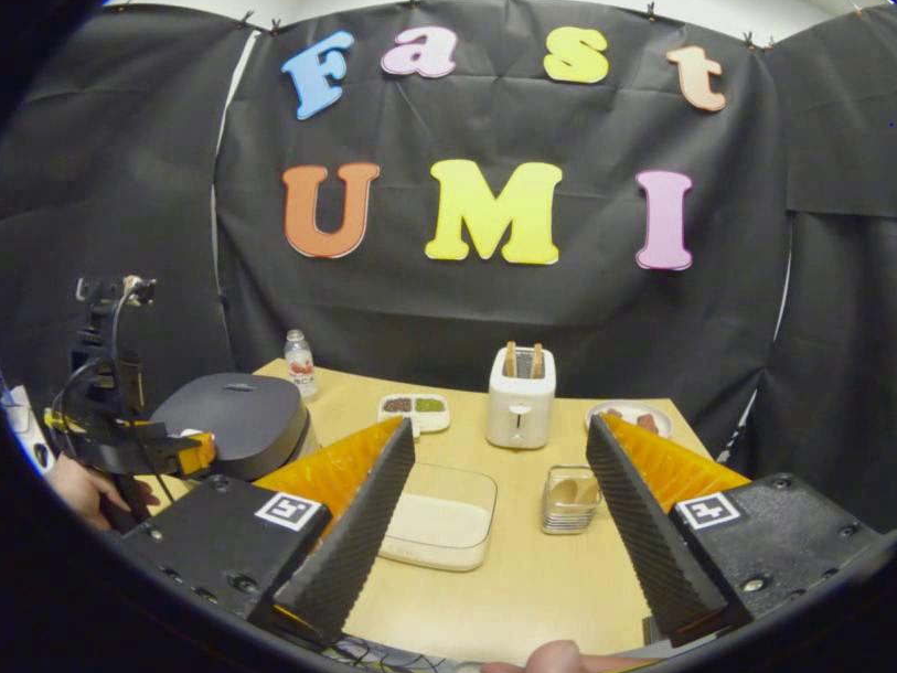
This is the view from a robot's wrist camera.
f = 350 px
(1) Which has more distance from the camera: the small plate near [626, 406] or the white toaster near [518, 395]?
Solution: small plate
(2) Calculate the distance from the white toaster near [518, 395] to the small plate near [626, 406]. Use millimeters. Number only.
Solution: 332
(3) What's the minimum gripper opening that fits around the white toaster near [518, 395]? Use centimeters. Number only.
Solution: 11.9
